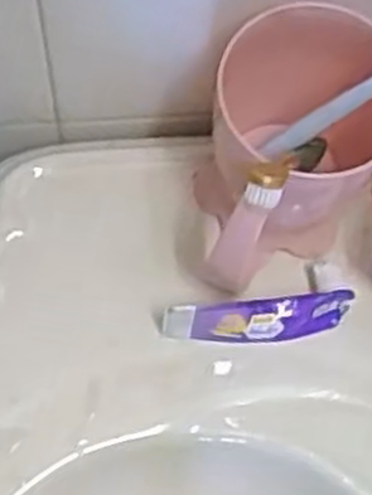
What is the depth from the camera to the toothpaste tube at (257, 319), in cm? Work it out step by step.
Opposite edges: (160, 329), (348, 310)
Physical size across the line of sight ≈ 10.3 cm
Apparent size = √((348 − 160)² + (329 − 310)²) = 189 px
Focal length ≈ 970 px
Distance from the camera = focal length × physical size / apparent size = 970 × 10.3 / 189 = 52.9 cm
